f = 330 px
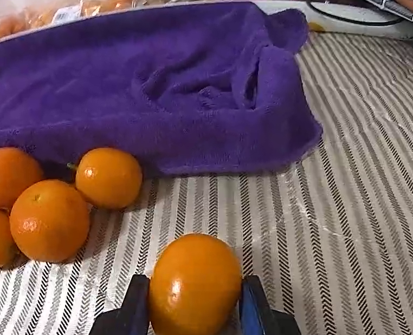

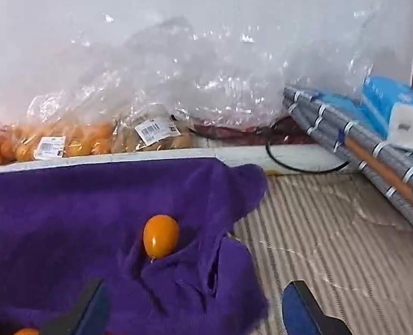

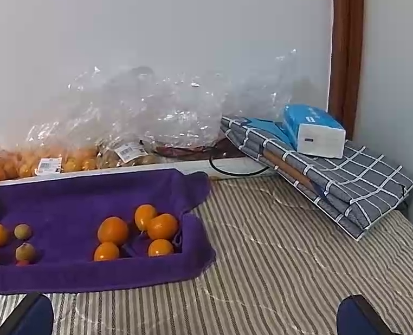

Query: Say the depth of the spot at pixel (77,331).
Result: It's roughly 30.2 centimetres from the lens.
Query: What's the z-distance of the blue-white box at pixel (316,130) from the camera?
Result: Its depth is about 54.6 centimetres.
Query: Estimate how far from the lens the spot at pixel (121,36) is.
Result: 60.9 centimetres or so.
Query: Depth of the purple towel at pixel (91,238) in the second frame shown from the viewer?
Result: It's roughly 31.1 centimetres from the lens.
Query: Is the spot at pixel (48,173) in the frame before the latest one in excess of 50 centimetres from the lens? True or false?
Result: False.
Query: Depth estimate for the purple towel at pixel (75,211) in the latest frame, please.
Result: 48.4 centimetres, roughly.
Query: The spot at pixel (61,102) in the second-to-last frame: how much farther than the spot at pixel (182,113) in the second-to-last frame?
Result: Depth difference is 6.5 centimetres.
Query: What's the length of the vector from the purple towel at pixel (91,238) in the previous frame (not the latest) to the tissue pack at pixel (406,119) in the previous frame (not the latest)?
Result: About 37.7 centimetres.
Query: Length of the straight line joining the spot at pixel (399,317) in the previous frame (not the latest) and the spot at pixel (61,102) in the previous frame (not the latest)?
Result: It comes to 51.5 centimetres.
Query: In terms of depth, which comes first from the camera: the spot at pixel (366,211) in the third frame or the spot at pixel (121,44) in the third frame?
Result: The spot at pixel (366,211) in the third frame is closer to the camera.
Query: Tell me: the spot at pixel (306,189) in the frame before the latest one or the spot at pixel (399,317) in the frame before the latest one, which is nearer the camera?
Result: That's the spot at pixel (399,317) in the frame before the latest one.
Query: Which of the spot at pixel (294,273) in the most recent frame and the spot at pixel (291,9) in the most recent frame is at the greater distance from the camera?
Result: The spot at pixel (291,9) in the most recent frame is the farther one.
